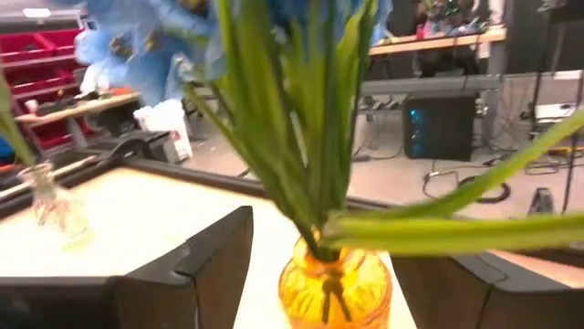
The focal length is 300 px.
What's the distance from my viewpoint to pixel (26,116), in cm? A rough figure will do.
The camera is 262 centimetres from pixel (26,116).
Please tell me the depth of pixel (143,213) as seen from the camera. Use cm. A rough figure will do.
It's 47 centimetres away.
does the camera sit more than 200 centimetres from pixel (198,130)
Yes.
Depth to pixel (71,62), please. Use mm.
I'd say 3521 millimetres.
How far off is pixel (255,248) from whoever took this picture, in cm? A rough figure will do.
About 34 centimetres.
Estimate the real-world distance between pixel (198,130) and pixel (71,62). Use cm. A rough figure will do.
approx 166 centimetres
